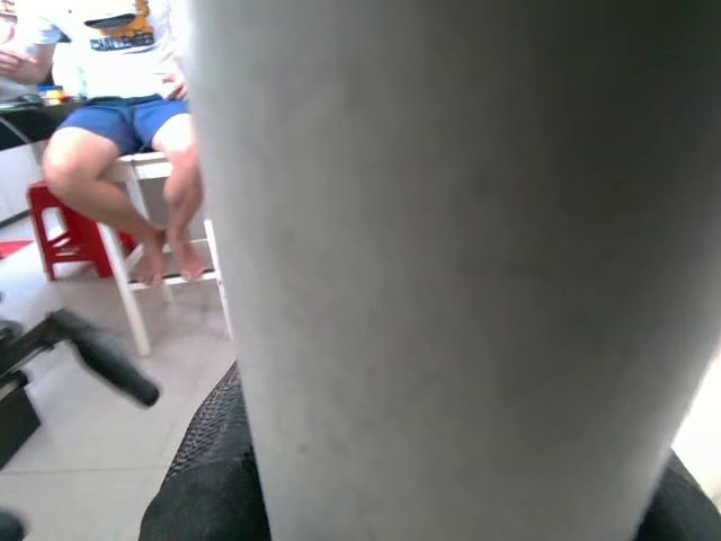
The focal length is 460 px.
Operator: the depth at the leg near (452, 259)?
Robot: The camera is 49 mm from the leg near (452, 259).
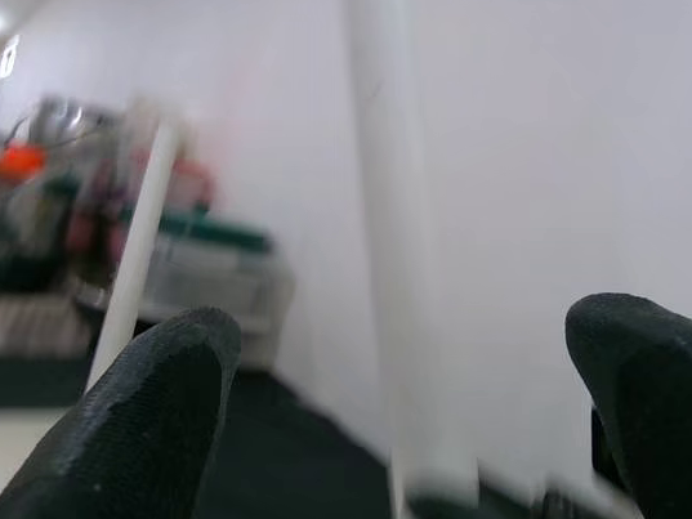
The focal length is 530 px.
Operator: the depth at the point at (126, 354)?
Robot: The camera is 76 mm from the point at (126, 354).
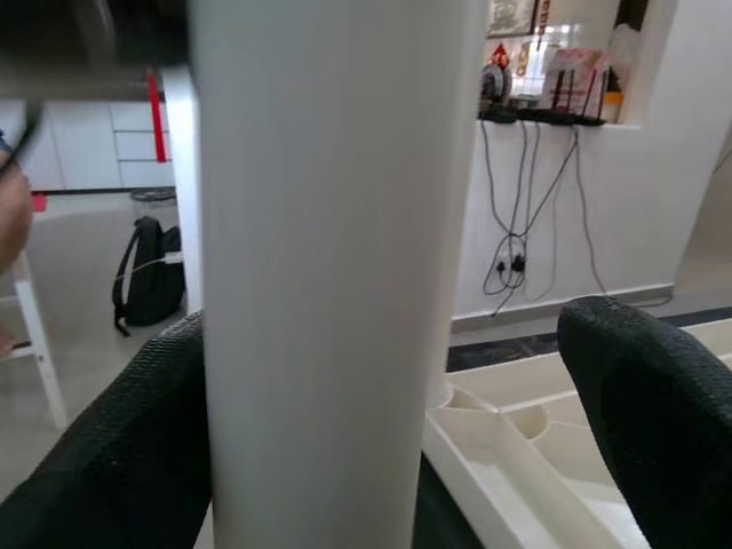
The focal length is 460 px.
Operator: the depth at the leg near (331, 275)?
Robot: The camera is 57 mm from the leg near (331, 275).
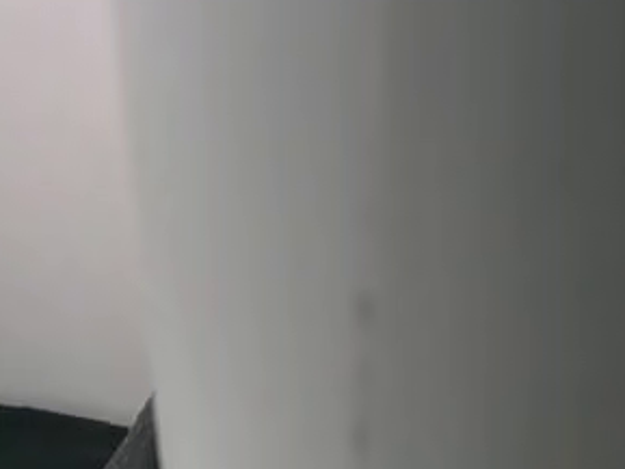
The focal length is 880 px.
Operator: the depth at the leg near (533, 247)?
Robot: The camera is 64 mm from the leg near (533, 247).
